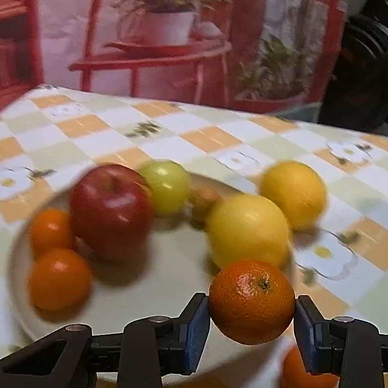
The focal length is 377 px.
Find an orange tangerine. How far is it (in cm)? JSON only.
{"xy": [251, 301], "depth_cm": 14.4}
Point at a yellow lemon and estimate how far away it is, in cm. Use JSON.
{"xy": [248, 230], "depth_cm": 23.2}
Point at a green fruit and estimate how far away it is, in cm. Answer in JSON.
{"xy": [165, 186], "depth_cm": 27.9}
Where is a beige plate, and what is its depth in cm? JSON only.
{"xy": [152, 302], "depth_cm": 23.4}
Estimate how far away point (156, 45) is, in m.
0.819
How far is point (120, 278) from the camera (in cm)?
24.4
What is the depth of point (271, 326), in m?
0.145
